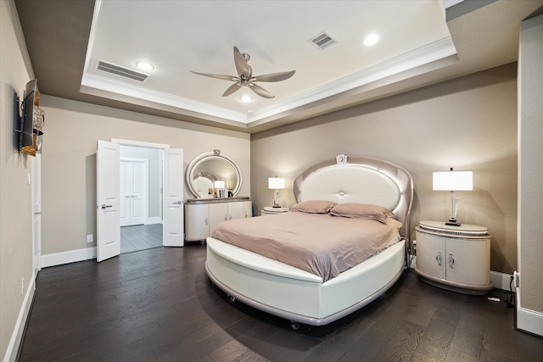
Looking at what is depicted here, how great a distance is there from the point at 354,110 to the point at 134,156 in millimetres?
6765

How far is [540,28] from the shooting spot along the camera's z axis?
1927 millimetres

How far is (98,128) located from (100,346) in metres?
3.62

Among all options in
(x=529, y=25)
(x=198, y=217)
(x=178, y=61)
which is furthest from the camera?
(x=198, y=217)

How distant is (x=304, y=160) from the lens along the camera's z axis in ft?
16.8

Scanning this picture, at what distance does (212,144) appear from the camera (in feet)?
18.7

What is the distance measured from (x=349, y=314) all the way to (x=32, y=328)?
9.31 feet

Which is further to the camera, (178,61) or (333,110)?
(333,110)

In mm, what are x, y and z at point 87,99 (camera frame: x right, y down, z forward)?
(-3020, -1339, 3834)

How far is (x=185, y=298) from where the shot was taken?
8.45ft

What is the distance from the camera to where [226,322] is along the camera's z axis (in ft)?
6.97

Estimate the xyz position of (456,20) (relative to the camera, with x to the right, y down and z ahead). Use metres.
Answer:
(1.60, -1.39, 2.03)

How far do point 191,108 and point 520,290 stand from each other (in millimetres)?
5319

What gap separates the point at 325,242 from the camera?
86.1 inches

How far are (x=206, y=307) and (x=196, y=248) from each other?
2429 millimetres

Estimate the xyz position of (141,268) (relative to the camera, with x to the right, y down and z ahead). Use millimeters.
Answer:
(-1968, 1320, 3523)

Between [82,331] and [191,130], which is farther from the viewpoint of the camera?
[191,130]

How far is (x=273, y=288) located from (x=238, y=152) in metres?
4.61

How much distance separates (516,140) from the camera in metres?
2.69

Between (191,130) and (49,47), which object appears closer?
(49,47)

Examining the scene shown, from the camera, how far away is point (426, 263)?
288 cm

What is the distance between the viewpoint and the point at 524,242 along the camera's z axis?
6.54ft

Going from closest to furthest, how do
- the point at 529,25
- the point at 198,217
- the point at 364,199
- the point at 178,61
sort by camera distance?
1. the point at 529,25
2. the point at 178,61
3. the point at 364,199
4. the point at 198,217
